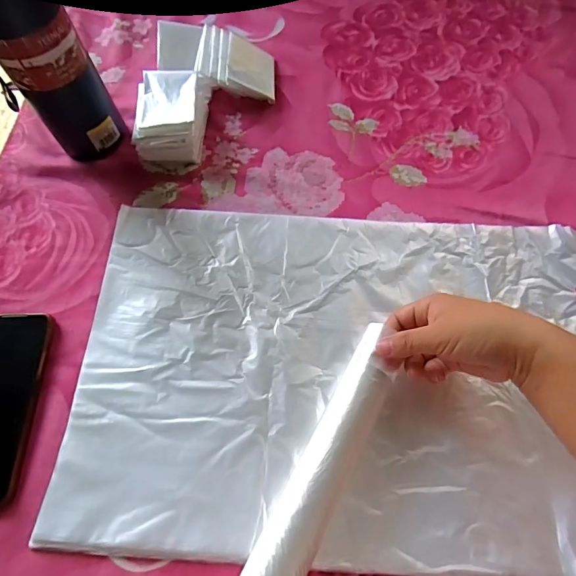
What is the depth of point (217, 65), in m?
0.466
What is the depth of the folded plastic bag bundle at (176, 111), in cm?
46.0
